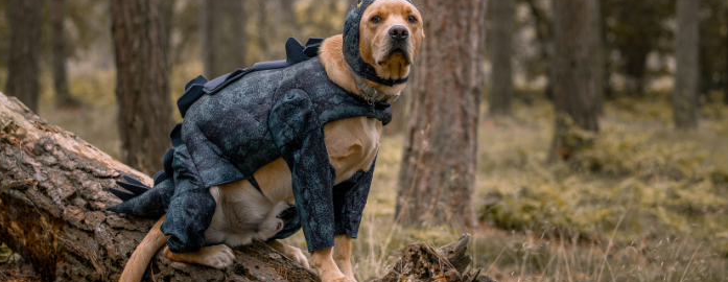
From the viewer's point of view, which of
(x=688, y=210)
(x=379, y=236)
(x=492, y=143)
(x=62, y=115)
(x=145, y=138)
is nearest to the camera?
(x=379, y=236)

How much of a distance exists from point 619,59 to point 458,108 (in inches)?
864

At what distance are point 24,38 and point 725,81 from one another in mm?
24271

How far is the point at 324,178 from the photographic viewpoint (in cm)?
230

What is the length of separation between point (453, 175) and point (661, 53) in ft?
72.5

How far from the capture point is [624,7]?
2159 centimetres

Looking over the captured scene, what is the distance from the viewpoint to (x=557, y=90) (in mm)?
8744

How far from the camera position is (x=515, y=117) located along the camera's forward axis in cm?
1674

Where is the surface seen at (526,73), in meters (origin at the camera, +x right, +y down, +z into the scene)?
(7.43, -3.08, 24.81)

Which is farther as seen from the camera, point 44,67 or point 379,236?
point 44,67

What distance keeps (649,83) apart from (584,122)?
1875cm

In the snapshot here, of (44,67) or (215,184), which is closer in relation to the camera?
(215,184)

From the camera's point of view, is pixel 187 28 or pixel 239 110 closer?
pixel 239 110

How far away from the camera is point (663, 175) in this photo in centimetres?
790

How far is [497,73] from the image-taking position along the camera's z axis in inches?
629

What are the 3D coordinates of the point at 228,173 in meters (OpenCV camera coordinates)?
(-0.62, 0.15, 2.39)

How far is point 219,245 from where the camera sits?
8.19 ft

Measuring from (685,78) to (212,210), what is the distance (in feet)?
48.2

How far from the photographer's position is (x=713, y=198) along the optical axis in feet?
19.1

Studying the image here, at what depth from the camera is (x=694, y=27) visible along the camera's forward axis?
45.1ft

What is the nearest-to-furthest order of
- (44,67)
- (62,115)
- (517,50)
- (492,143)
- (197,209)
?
(197,209), (492,143), (62,115), (44,67), (517,50)

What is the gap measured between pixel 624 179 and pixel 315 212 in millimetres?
6882

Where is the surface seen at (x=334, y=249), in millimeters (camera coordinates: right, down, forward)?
(-147, 536, 2632)
